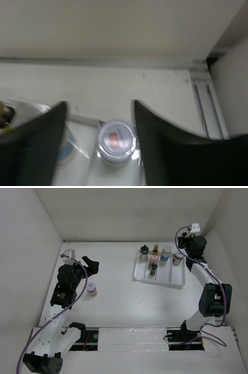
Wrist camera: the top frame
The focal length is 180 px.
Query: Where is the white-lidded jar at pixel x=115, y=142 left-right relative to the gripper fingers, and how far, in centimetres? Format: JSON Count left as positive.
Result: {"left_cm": -1.8}
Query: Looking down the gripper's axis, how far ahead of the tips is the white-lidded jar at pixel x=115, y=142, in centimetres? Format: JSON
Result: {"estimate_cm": 1.3}
